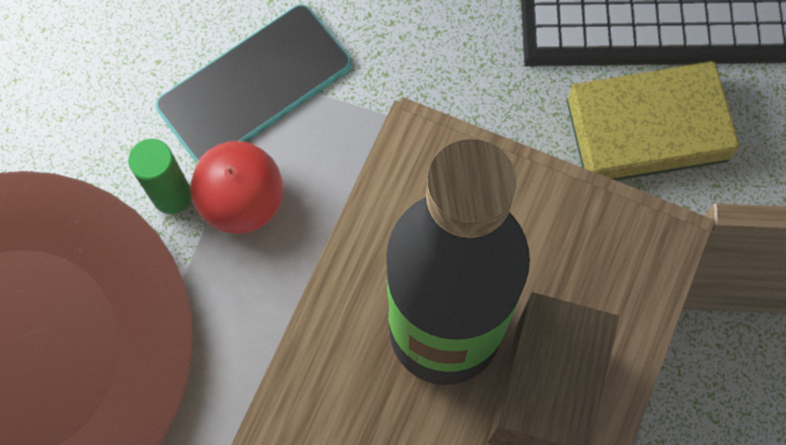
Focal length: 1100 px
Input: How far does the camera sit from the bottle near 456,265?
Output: 413 millimetres.
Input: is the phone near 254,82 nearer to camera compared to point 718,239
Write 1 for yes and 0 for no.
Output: 0
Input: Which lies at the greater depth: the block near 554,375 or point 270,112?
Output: Point 270,112.
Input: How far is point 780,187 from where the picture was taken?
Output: 819 millimetres.
